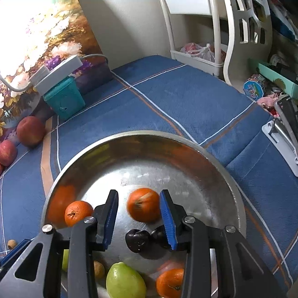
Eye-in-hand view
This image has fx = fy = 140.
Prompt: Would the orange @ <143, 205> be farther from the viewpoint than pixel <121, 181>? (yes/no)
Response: no

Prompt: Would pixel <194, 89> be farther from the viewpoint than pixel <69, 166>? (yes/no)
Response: yes

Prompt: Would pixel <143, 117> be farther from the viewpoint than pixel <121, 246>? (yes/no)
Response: yes

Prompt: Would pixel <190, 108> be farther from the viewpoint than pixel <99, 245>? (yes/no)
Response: yes

